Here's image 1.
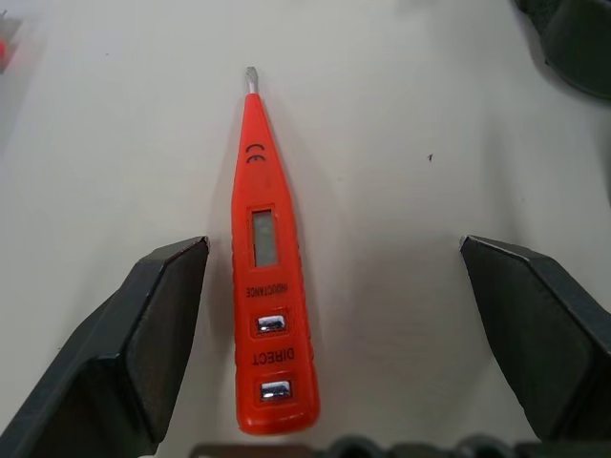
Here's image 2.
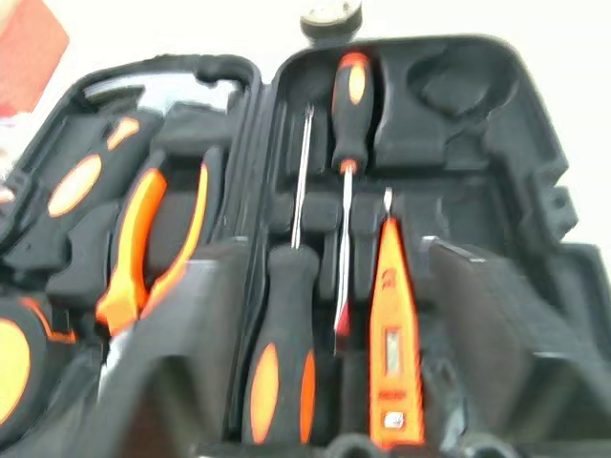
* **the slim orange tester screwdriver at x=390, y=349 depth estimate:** 137 mm
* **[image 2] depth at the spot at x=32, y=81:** 290 mm
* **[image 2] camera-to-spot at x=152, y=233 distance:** 188 mm
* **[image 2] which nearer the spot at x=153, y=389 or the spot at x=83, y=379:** The spot at x=153, y=389
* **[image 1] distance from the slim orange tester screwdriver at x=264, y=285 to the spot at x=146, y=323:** 31 mm
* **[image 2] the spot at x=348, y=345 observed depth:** 149 mm
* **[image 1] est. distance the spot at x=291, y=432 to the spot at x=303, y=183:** 65 mm
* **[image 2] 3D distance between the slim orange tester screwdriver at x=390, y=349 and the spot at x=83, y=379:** 122 mm
